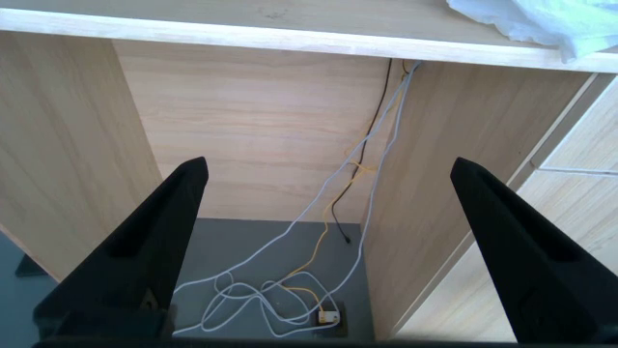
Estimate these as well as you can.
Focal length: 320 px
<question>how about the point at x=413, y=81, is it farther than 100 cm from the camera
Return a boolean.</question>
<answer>False</answer>
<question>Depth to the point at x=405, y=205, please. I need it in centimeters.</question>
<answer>84.6 cm</answer>
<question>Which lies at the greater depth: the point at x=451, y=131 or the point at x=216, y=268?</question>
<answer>The point at x=216, y=268</answer>
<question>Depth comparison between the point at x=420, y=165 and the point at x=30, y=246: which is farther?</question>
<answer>The point at x=420, y=165</answer>
